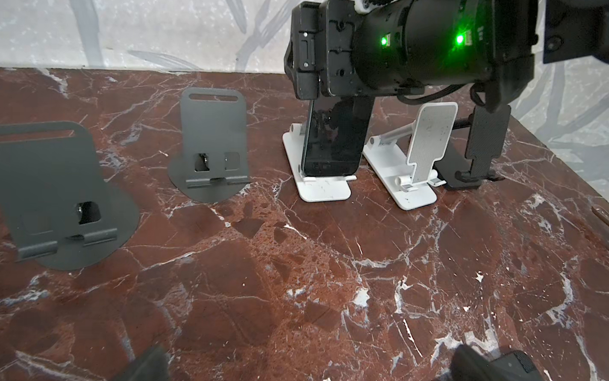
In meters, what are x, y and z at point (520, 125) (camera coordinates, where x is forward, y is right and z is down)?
(0.623, 0.475, -0.132)

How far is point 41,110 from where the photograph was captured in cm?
32.0

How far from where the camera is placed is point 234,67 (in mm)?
496

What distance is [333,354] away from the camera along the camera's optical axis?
23.9 cm

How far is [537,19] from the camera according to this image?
0.15 metres

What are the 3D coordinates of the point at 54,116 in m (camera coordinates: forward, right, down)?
(0.320, -0.272, -0.076)

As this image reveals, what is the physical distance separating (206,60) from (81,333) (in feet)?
1.29

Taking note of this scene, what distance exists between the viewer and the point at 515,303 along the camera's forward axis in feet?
1.05

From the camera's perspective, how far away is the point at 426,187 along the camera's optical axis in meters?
0.39

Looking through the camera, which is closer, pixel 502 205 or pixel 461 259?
pixel 461 259

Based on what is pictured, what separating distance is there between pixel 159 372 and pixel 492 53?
0.628 ft

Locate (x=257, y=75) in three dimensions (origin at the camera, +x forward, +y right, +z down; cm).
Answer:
(47.3, -7.5, -17.5)

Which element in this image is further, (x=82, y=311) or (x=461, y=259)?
(x=461, y=259)

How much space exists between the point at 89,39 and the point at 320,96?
34.0cm

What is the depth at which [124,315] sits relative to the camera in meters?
0.22

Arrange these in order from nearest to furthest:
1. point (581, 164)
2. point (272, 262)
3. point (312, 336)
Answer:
1. point (312, 336)
2. point (272, 262)
3. point (581, 164)

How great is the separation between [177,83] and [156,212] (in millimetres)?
207

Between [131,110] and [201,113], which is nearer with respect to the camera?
[201,113]

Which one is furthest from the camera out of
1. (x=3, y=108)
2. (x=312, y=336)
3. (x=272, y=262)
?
(x=3, y=108)

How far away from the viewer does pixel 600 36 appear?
4.54 inches

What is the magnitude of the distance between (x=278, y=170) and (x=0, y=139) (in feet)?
0.76

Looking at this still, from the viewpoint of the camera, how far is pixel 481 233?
0.38 metres

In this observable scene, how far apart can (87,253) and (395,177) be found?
1.130 ft
